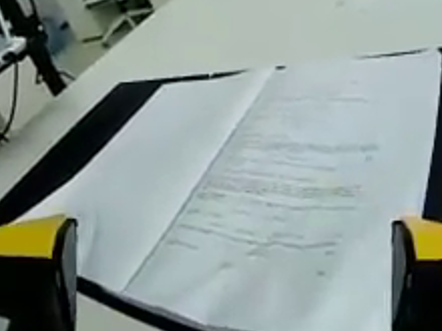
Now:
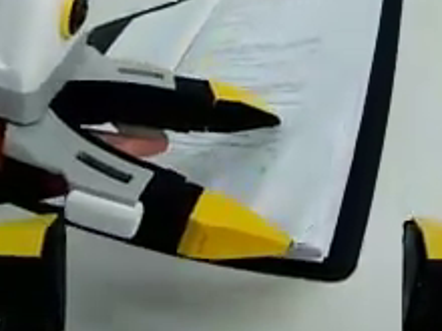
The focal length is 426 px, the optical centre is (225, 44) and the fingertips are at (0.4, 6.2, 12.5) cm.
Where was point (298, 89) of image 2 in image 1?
[355, 195]
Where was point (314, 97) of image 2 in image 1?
[372, 205]
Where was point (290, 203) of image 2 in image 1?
[352, 310]
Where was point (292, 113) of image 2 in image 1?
[350, 219]
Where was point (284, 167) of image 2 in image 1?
[344, 273]
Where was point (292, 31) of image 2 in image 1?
[344, 134]
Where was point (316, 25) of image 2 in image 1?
[370, 131]
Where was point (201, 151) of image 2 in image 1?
[255, 246]
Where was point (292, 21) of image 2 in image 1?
[343, 123]
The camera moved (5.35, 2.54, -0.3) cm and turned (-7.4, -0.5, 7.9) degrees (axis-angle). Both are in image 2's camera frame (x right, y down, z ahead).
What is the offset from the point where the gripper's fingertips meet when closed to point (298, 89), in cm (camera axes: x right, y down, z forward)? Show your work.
In image 1: (355, 195)
Lens distortion: too large to triangulate
Depth ≈ 27.9 cm
Right of the camera = (x − centre x) × depth ÷ focal length = (298 − 225) × 27.9 ÷ 426 = 4.8 cm
Down from the camera = (y − centre y) × depth ÷ focal length = (89 − 44) × 27.9 ÷ 426 = 2.9 cm
Offset = (right, down, depth) − fingertips = (4.8, 2.9, 27.9) − (0.4, 6.2, 12.5) = (4.4, -3.3, 15.4) cm
Is that point where the fingertips would close? no
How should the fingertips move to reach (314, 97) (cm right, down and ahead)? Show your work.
In image 1: (372, 205)
Lens distortion: too large to triangulate
Depth ≈ 26.4 cm
Right of the camera = (x − centre x) × depth ÷ focal length = (314 − 225) × 26.4 ÷ 426 = 5.5 cm
Down from the camera = (y − centre y) × depth ÷ focal length = (97 − 44) × 26.4 ÷ 426 = 3.3 cm
Offset = (right, down, depth) − fingertips = (5.5, 3.3, 26.4) − (0.4, 6.2, 12.5) = (5.1, -2.9, 13.9) cm
Is that point where the fingertips would close? no
